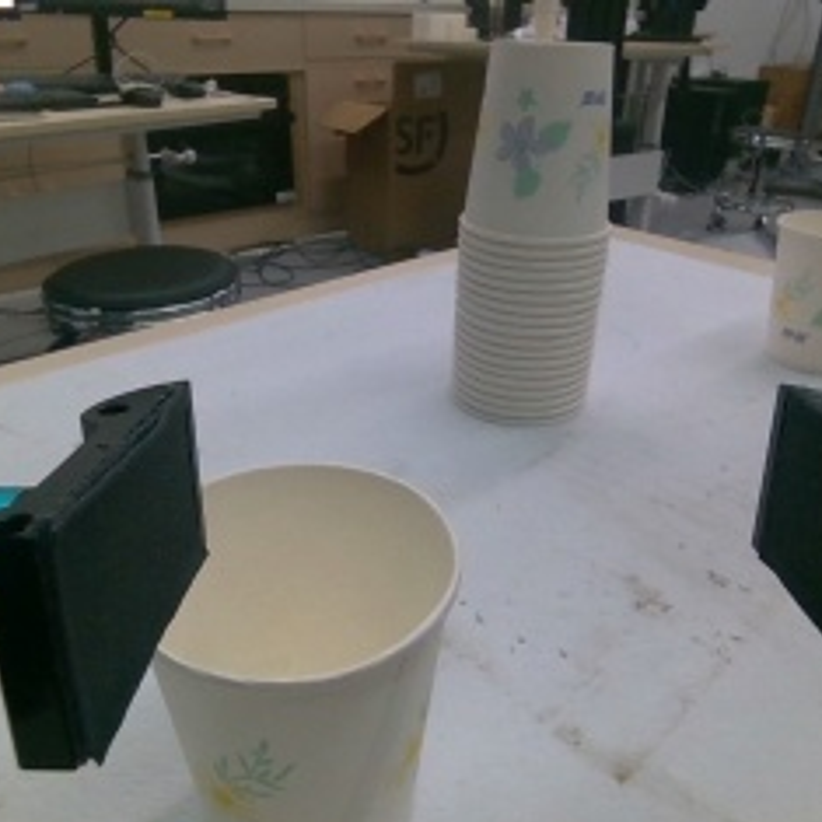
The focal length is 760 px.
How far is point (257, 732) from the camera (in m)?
0.14
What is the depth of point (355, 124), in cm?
255.7
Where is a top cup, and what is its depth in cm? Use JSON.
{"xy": [540, 173], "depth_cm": 32.8}
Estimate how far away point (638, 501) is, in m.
0.32
